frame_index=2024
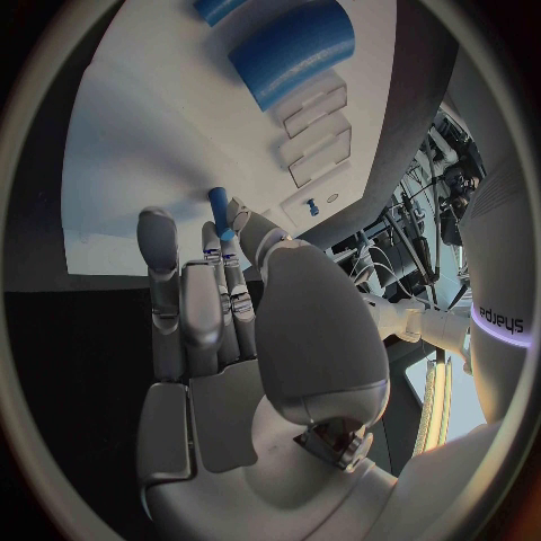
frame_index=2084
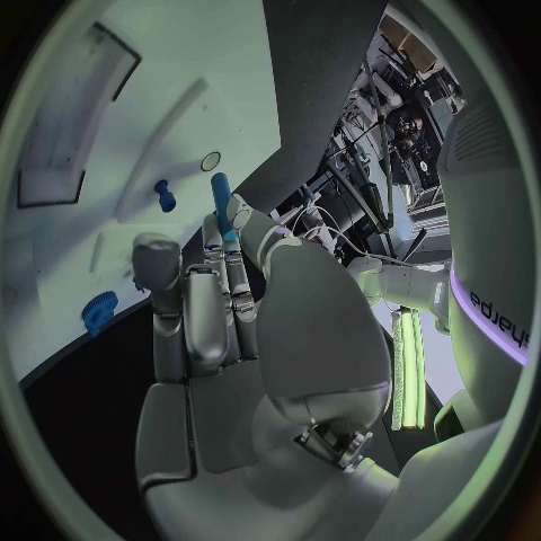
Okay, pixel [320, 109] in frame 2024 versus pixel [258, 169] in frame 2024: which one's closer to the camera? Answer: pixel [320, 109] in frame 2024
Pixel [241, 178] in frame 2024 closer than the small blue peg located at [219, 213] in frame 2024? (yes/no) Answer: no
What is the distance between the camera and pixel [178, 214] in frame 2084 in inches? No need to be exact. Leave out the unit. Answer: 6
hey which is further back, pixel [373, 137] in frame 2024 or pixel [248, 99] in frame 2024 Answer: pixel [373, 137] in frame 2024
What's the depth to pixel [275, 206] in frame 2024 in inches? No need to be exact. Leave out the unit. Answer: 8
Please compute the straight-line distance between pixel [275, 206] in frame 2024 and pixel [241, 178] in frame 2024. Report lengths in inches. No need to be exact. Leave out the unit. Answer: 3
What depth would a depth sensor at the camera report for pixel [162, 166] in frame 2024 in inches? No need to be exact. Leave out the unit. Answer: 4
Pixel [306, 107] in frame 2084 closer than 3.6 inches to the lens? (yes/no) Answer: no
